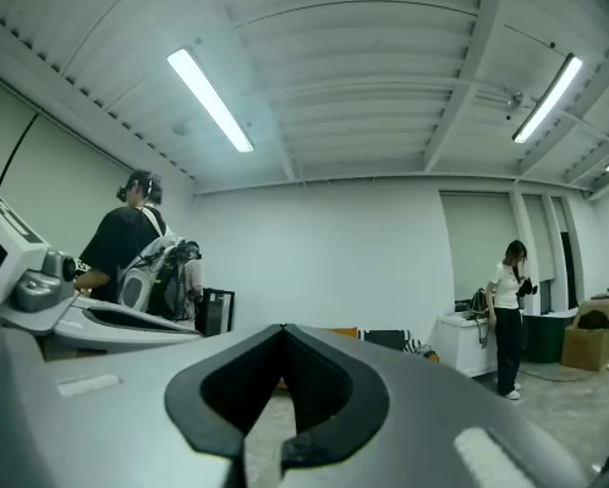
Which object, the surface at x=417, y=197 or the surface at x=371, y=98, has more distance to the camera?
the surface at x=417, y=197

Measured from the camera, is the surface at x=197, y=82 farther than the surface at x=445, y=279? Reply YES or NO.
NO

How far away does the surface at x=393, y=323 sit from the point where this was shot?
2.44 meters

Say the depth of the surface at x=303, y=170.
3.08 meters

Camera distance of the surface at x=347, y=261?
2.78 meters

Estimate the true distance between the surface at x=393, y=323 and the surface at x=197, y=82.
3.58 meters

